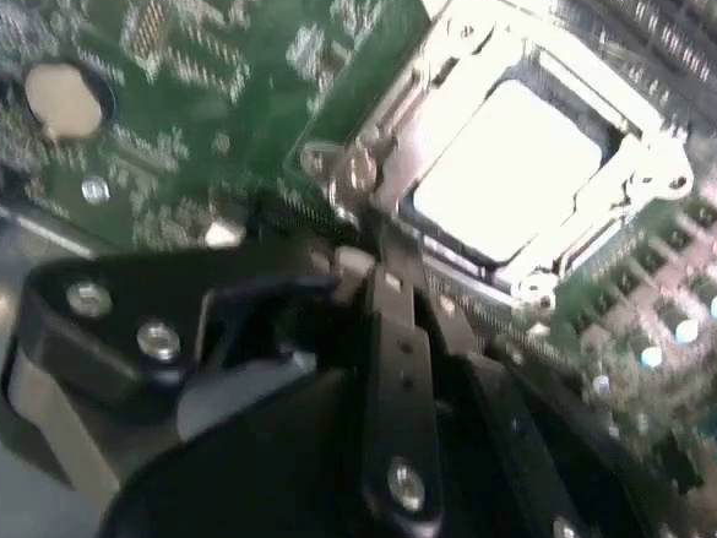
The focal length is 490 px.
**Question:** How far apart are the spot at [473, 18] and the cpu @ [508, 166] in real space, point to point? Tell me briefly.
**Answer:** ~4.0 centimeters

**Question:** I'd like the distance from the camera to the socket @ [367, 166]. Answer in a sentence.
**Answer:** I'd estimate 14.2 centimeters.

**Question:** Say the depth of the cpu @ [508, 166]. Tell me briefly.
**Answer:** 13.9 centimeters.

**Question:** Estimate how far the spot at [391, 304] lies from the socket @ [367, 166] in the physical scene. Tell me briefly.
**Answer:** Straight line: 5.0 centimeters.

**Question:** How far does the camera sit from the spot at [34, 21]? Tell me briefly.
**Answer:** Maybe 12.6 centimeters.

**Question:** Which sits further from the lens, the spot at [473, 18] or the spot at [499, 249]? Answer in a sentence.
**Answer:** My answer is the spot at [499, 249].

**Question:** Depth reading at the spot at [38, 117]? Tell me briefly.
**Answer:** Somewhere near 13.4 centimeters.

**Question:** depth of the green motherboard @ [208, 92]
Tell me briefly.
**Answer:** Looks like 13.6 centimeters.

